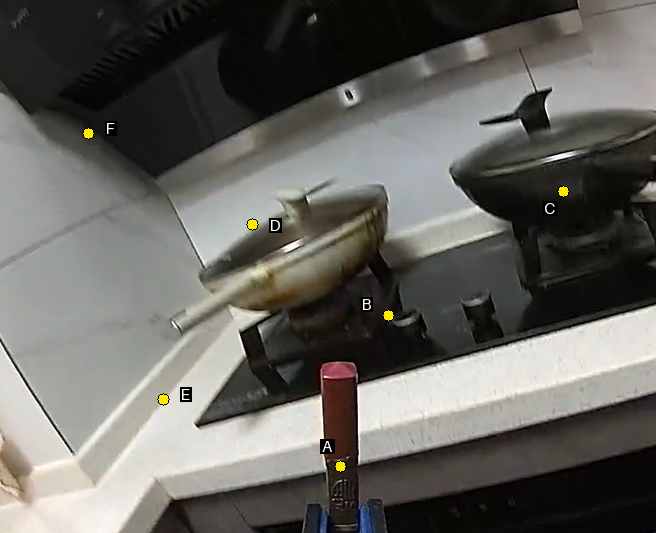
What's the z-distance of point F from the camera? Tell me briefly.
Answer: I'd say 990 mm.
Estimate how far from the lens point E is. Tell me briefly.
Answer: Approximately 914 mm.
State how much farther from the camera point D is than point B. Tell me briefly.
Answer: The gap is 348 mm.
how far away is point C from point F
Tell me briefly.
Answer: Best guess: 867 mm.
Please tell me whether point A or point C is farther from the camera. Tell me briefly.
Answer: Probably point C.
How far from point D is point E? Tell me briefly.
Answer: Looks like 430 mm.
